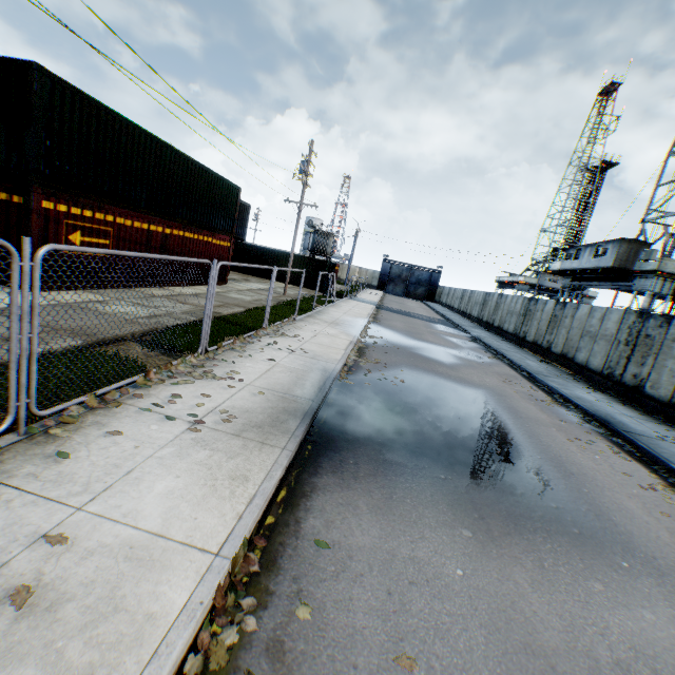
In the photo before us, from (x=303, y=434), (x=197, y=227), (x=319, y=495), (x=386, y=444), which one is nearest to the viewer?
(x=319, y=495)

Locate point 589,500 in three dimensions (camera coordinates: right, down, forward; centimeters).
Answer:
(413, 267, 554)

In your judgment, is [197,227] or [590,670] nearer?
[590,670]

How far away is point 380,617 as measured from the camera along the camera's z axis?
9.48ft

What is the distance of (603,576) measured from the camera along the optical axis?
155 inches

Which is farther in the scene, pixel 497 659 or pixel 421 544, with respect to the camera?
pixel 421 544

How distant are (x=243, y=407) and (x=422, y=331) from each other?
1748 cm

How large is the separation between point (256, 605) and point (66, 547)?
1584 millimetres

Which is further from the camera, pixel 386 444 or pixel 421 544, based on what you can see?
pixel 386 444

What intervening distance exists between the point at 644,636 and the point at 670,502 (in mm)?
4121

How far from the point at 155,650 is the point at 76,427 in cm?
304

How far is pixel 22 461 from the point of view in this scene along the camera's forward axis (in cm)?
347

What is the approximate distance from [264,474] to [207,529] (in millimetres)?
1023

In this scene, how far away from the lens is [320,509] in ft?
13.1

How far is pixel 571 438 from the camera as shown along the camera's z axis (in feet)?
27.0

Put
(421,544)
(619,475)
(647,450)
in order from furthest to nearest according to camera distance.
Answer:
(647,450), (619,475), (421,544)

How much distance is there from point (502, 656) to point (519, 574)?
1.10m

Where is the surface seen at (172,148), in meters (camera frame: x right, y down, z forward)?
(-6.90, -7.92, 14.12)

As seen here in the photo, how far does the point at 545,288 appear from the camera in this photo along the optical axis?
49.5 m

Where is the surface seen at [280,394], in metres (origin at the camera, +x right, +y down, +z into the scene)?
(-1.11, 1.11, 6.52)

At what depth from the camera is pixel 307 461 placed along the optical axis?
491 centimetres

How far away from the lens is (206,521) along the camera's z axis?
323cm

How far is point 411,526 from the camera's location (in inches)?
159
